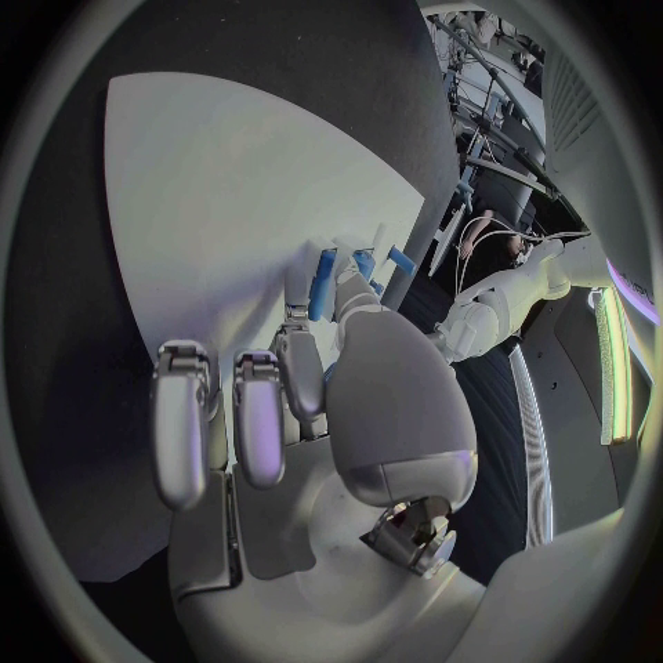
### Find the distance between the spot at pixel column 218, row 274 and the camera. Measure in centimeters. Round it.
around 9 cm

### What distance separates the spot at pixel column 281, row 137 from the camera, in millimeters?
around 74 mm

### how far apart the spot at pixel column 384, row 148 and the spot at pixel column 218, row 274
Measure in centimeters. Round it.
around 16 cm

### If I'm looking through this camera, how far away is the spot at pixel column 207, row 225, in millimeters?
around 71 mm

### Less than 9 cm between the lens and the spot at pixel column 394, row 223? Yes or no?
no

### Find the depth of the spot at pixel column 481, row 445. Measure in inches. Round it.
around 41 in

